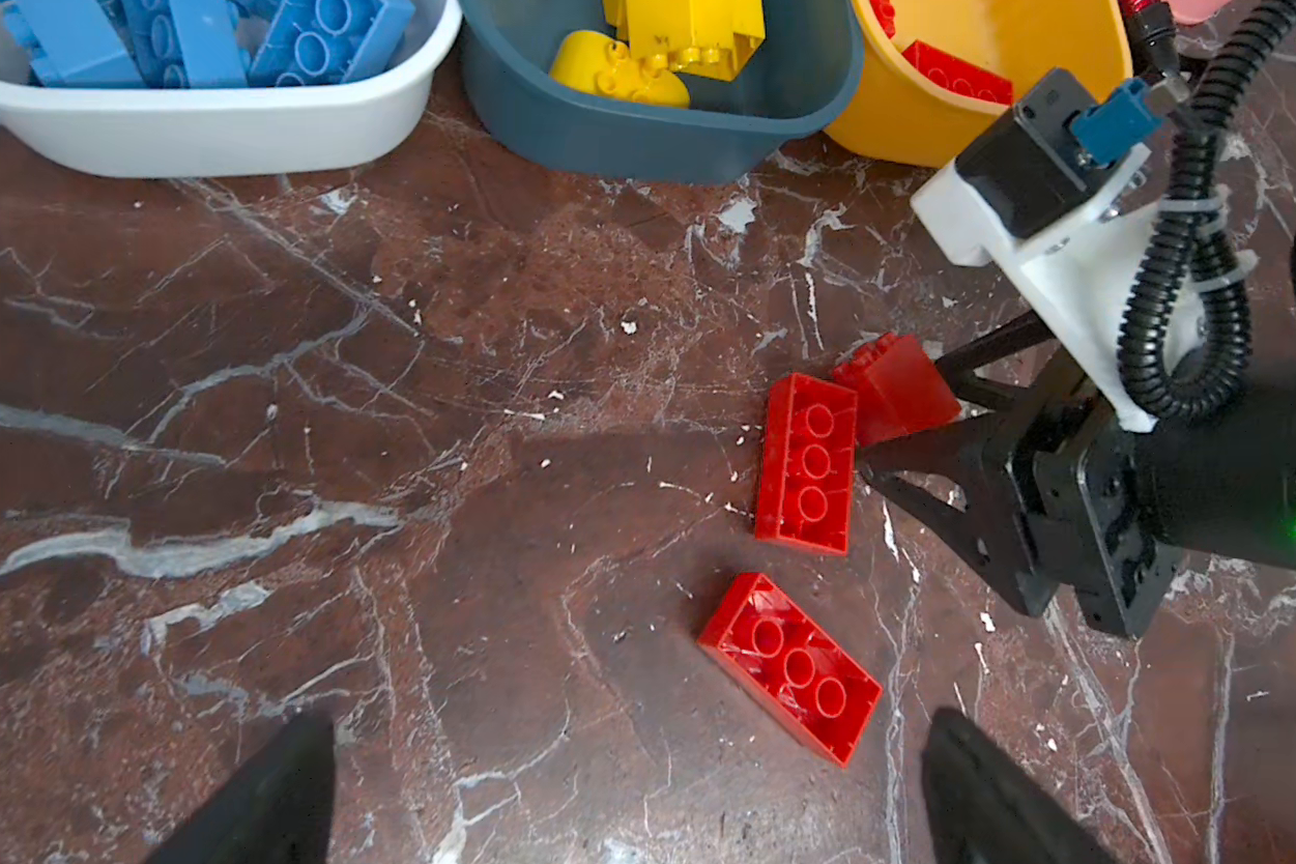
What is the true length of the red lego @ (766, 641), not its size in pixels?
Probably 0.070 m.
